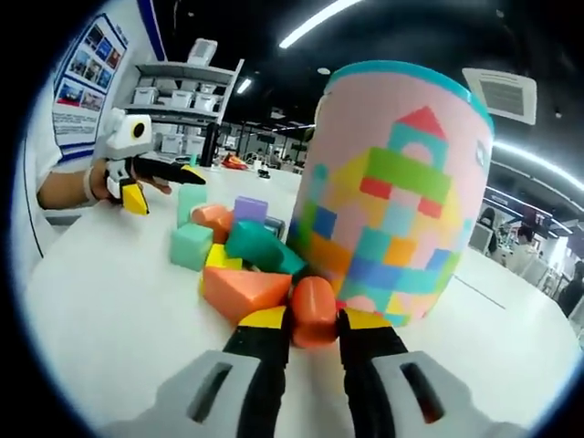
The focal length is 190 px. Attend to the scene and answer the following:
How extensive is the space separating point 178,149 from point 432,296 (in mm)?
2517

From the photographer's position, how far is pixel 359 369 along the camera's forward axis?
54 millimetres

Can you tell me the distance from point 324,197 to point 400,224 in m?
0.057

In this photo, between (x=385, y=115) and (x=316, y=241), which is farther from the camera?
(x=316, y=241)

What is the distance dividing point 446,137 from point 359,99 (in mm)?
66

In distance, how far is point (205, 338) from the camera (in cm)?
8.6

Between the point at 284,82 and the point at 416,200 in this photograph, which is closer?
the point at 416,200

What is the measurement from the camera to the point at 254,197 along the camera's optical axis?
436mm

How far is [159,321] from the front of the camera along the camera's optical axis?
8.0 centimetres

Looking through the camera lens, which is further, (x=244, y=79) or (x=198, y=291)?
(x=244, y=79)

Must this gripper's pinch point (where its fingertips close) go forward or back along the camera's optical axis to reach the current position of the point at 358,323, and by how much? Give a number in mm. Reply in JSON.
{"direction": "back", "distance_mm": 42}

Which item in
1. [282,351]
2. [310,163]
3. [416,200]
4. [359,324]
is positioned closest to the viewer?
[282,351]

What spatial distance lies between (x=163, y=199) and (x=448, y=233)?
1.289ft

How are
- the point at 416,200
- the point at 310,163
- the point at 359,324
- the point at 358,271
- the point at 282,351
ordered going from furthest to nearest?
the point at 310,163
the point at 358,271
the point at 416,200
the point at 359,324
the point at 282,351

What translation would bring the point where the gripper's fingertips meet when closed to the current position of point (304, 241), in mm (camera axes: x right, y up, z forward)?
(-14, 40, 29)

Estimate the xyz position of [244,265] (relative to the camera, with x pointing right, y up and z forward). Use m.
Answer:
(-0.056, -0.037, 0.160)

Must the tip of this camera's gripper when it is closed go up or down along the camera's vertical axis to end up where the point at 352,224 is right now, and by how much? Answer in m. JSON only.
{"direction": "up", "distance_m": 0.054}

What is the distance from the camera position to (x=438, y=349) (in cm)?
10.8

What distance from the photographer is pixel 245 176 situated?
0.739m

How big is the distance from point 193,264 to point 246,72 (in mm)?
4405

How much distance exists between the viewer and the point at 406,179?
0.105 meters

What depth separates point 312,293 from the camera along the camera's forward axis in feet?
0.373

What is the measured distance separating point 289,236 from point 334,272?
66 millimetres

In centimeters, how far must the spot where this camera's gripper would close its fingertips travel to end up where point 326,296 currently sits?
1.7

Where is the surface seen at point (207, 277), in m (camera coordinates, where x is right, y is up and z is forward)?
(-0.064, -0.035, 0.107)

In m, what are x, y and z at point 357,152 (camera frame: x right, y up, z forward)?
(0.033, 0.046, 0.117)

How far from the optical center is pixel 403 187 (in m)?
0.106
